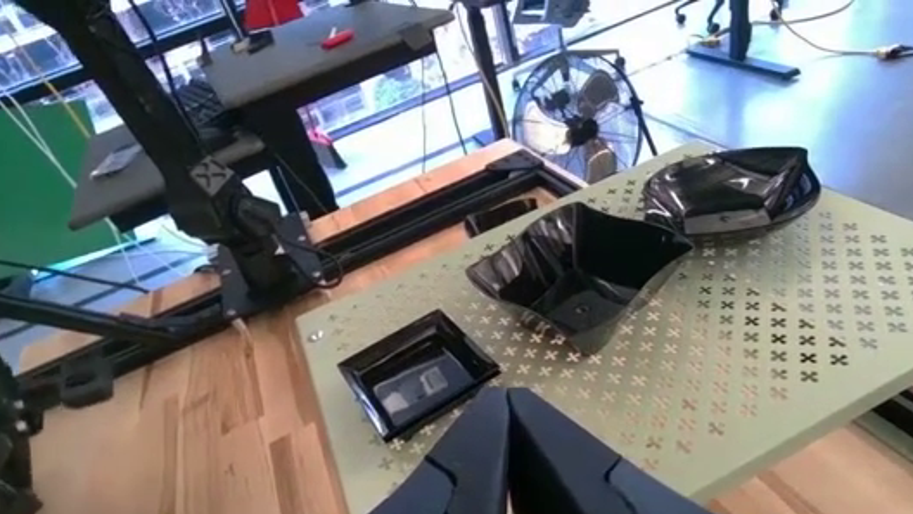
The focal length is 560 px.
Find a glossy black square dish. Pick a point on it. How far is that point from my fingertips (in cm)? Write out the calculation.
Where the fingertips would meet: pixel (513, 408), depth ≈ 10.9 cm
Glossy black square dish: pixel (422, 369), depth ≈ 28.2 cm
Ahead = object depth - fingertip depth = 28.2 - 10.9 = 17.3 cm
Right of the fingertips ≈ -2.9 cm
Down from the fingertips ≈ 1.0 cm
Straight-line distance = √(ahead² + right² + down²) = √(17.3² + (-2.9)² + 1.0²) = 17.6 cm
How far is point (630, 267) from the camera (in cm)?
30.3
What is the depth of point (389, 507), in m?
0.062
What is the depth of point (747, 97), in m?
2.742
